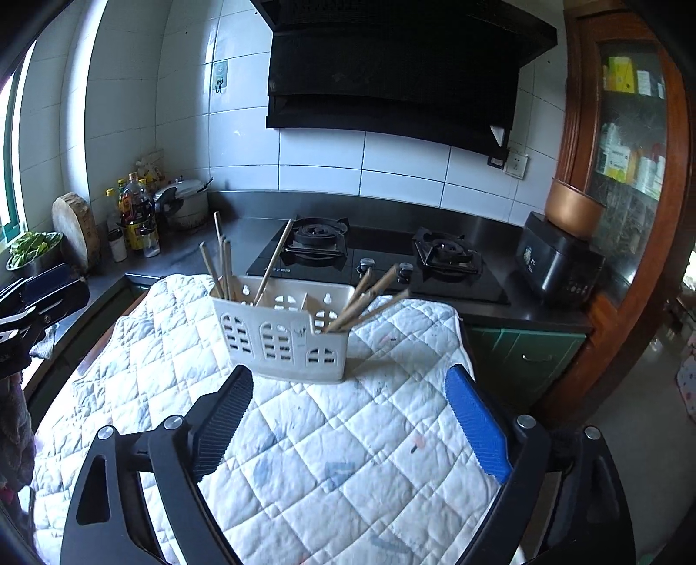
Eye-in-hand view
> Need depth of the black appliance near (559, 260) from the camera. (in cm) Return JSON.
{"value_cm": 59.8}
> closer one? the white quilted cloth near (331, 443) / the black gas hob near (374, 260)
Return JSON.
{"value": "white quilted cloth"}
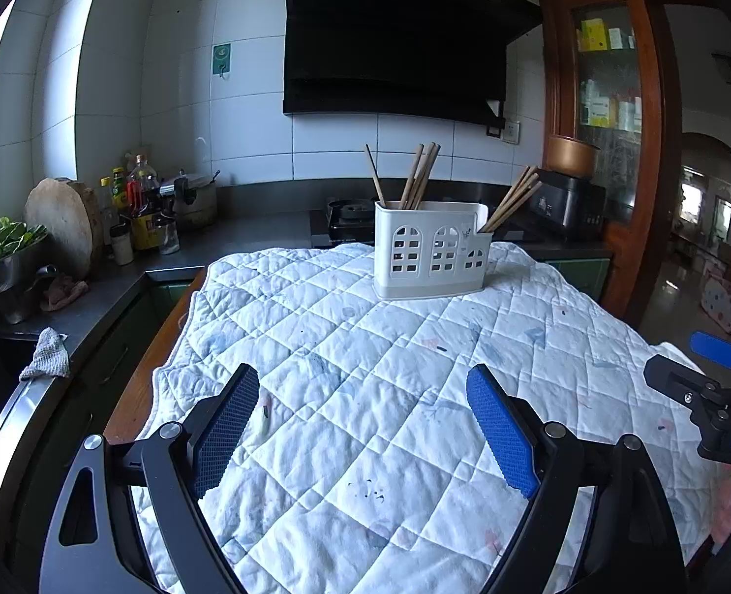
> Need depth of the quilted cloth near (310, 342) from the camera. (in cm) Return JSON.
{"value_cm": 37.5}
> closer one? the surface at (402, 458) / the surface at (169, 483)
Return JSON.
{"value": "surface at (169, 483)"}
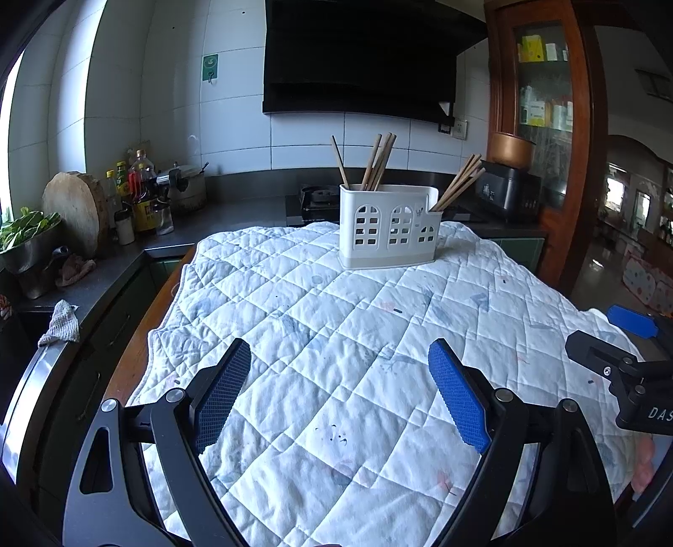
> Need depth of the surface at (234, 88) from the camera. (in cm) Return JSON.
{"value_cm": 85.3}
> closer one? the quilt near (337, 328) / the holder near (389, 225)
Return JSON.
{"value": "quilt"}
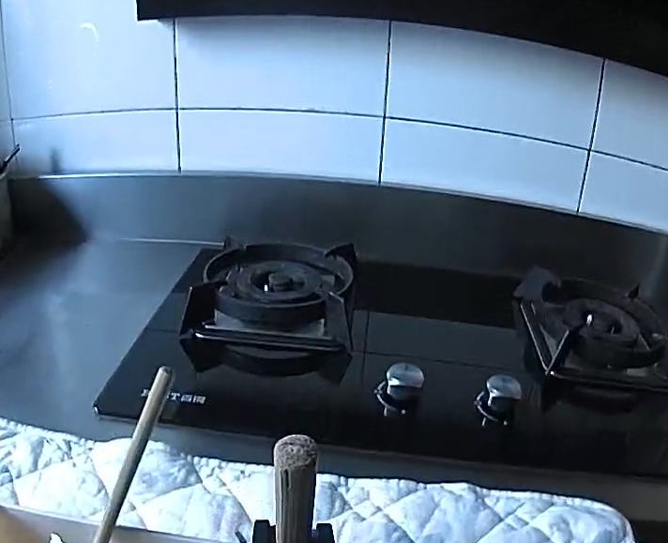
> Need depth of the surface at (246, 479) from the camera. (in cm) Return JSON.
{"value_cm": 45.3}
> closer one? the surface at (288, 365) / the surface at (148, 241)
Return JSON.
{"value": "surface at (288, 365)"}
